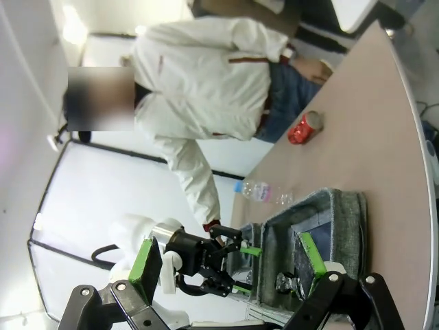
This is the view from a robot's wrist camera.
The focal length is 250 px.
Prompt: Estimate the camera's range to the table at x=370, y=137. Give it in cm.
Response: That's 39.8 cm.

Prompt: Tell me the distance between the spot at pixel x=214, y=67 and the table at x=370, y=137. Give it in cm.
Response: Estimated: 55.8 cm.

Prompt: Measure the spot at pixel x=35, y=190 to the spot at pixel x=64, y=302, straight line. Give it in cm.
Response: Straight line: 102.4 cm.

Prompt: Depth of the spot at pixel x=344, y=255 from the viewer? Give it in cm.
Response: Close to 33.0 cm.

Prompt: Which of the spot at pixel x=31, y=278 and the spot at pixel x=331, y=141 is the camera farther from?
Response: the spot at pixel x=31, y=278

